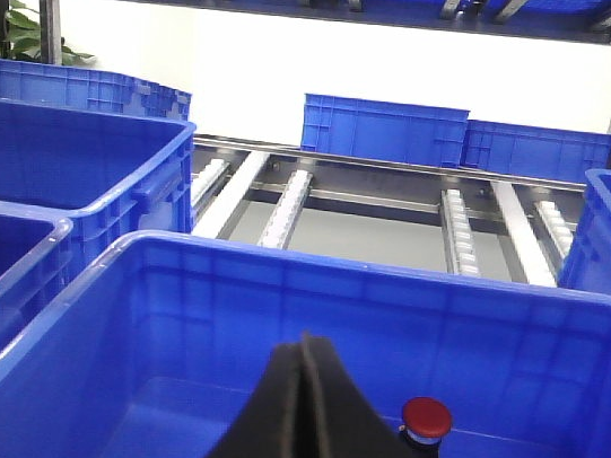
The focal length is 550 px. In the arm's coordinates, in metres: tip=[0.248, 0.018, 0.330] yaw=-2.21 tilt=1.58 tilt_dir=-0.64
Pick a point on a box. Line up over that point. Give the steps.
Box: pixel (384, 272)
Going straight down, the gripper lands: below the picture
Gap right in the picture ≈ 0.081 m
Gap up in the picture ≈ 0.325 m
Picture right, in the arm's axes = (cos(yaw), sin(yaw)) = (cos(-2.21), sin(-2.21)) = (-0.597, -0.803)
Picture up, in the arm's axes = (-sin(yaw), cos(yaw)) = (0.803, -0.597)
Move = gap right × picture right + gap up × picture up = 0.081 × (-0.597, -0.803) + 0.325 × (0.803, -0.597) = (0.213, -0.259) m
New position = tip + move = (0.248, 0.018) + (0.213, -0.259) = (0.461, -0.241) m
Distance to move = √(0.213² + (-0.259)²) = 0.335 m
Lined up already (within 0.02 m)? 0.335 ≥ 0.02, so no
